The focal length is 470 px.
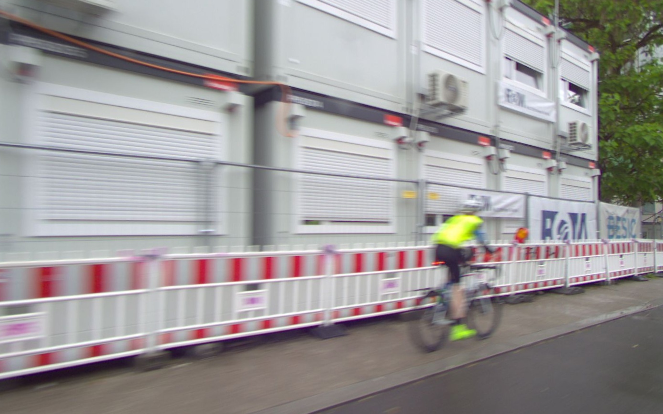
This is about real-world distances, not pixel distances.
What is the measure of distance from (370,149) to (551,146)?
17.9 feet

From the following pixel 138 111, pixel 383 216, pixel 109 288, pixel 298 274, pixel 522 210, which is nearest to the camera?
pixel 109 288

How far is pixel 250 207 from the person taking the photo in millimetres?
6238

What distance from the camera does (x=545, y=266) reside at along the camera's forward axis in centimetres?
946

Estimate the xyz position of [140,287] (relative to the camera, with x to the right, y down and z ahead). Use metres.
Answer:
(-1.79, 0.72, 4.41)

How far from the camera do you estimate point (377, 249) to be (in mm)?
6369

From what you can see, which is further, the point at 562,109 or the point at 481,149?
the point at 562,109

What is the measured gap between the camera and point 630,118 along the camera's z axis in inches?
554

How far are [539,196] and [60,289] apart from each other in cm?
879

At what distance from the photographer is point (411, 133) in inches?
286

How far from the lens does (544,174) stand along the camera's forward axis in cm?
1014

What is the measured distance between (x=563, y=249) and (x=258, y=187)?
704cm

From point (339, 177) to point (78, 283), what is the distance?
340 cm

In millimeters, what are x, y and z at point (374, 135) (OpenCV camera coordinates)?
(618, -990, 6829)

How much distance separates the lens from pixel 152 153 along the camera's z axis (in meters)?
4.79

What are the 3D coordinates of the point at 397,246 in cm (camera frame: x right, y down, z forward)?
(99, 56, 704)

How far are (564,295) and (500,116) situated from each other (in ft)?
12.2

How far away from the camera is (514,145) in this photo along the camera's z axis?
9210mm

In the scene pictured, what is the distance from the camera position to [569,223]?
1060 cm

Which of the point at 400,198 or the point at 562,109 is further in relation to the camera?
the point at 562,109

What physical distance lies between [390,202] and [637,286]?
7.71 m

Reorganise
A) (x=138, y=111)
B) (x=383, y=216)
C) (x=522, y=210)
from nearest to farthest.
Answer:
(x=138, y=111) → (x=383, y=216) → (x=522, y=210)

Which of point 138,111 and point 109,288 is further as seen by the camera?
point 138,111
